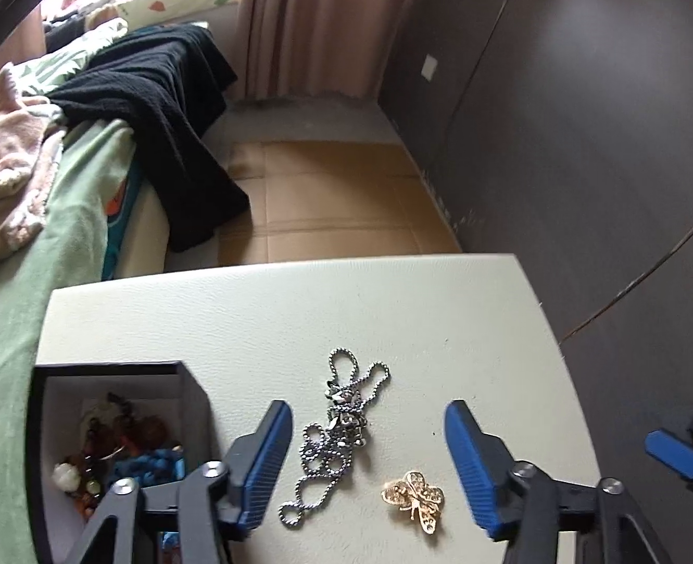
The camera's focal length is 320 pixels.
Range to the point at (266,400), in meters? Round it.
0.18 m
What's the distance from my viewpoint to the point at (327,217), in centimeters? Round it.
90 cm
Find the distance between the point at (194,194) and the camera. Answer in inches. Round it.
24 in
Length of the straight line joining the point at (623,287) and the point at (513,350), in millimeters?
401 mm
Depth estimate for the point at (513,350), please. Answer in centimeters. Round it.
22 cm
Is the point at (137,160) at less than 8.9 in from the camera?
no
